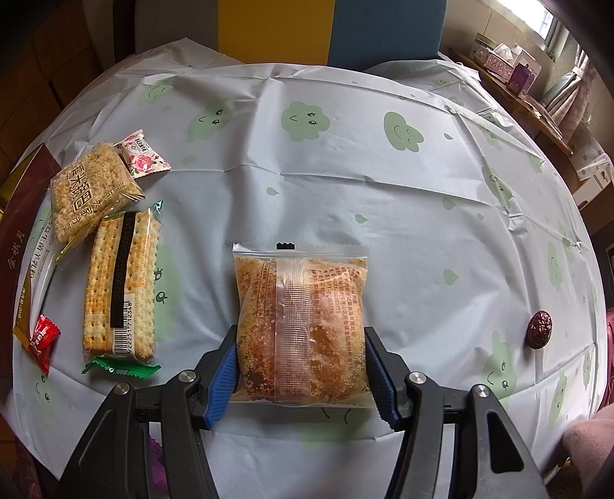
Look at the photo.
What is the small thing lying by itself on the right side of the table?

It's a wrinkled, dark red dried fruit that looks like a jujube.

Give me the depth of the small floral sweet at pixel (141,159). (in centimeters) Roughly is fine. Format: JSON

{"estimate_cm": 14}

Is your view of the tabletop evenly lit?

No, the light is uneven, with a bright window at the top right and darker areas around the edges and corners.

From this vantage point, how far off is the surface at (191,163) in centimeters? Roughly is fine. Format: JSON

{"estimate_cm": 16}

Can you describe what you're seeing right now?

I see my gripper's two black and blue jaws on either side of a clear-wrapped baked snack, on a table with a pale cloth patterned with green smiling shapes, with other wrapped snacks to the left and a dried red fruit to the right.

